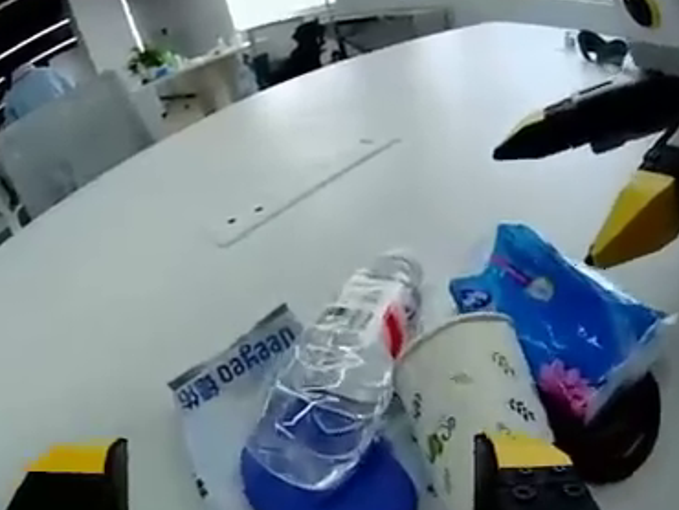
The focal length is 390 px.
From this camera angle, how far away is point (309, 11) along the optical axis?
302.1cm

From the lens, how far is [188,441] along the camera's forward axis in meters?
0.203

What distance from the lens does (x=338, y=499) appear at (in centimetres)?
16.4

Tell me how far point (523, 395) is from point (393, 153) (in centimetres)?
39.8

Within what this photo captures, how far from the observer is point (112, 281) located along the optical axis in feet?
1.268

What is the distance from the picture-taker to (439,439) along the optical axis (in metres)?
0.138

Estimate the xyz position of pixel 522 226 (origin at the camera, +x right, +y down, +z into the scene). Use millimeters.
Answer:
(122, -20, 238)

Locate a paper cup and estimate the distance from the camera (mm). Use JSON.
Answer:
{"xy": [472, 404], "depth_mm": 136}

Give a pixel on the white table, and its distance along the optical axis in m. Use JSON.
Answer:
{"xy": [142, 266], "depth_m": 0.395}

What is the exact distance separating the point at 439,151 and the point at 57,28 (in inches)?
252.63

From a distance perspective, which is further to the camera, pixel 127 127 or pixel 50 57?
pixel 50 57

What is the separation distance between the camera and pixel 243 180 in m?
0.517

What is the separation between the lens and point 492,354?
0.486 feet

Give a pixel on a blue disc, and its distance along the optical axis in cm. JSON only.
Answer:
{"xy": [334, 501], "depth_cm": 16.3}

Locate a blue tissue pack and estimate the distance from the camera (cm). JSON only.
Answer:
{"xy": [573, 312], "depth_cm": 19.3}

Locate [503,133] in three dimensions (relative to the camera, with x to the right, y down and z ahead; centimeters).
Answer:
(23.0, -16.8, 48.6)

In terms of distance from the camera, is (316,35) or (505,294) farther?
(316,35)

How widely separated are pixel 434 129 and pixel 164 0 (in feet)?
18.708

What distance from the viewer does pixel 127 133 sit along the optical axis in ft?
3.278

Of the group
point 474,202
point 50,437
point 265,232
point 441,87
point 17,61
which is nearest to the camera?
point 50,437

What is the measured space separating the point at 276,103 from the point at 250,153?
30.0 centimetres

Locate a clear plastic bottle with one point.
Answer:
(340, 358)

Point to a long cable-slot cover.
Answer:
(307, 189)
